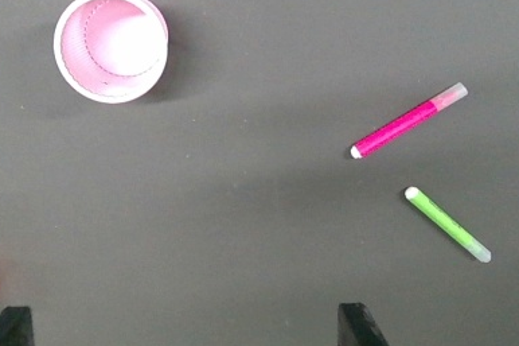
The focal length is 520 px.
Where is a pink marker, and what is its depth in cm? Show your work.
Pixel: (456, 92)
Endpoints: (352, 154), (465, 88)
Span in the image = sqrt((465 - 352)^2 + (154 - 88)^2) = 131 px
Actual span: about 13.6 cm
Distance from the camera = focal length * actual span / span in the image = 520 * 13.6 / 131 = 54.0 cm
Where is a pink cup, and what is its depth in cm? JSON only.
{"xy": [110, 34], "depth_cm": 50.5}
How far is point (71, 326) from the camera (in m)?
0.601
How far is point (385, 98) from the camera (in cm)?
54.4
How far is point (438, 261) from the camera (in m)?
0.602
